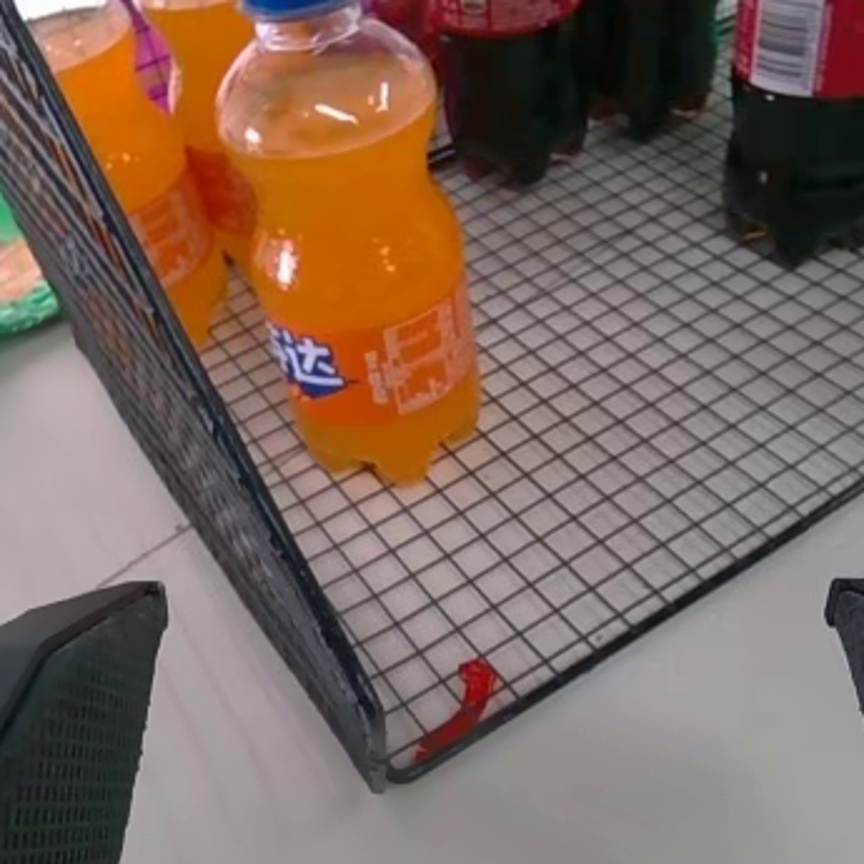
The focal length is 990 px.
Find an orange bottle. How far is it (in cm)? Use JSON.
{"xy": [326, 103], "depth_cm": 23.9}
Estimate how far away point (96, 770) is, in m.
0.09
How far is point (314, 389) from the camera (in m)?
0.29
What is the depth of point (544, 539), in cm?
29.5
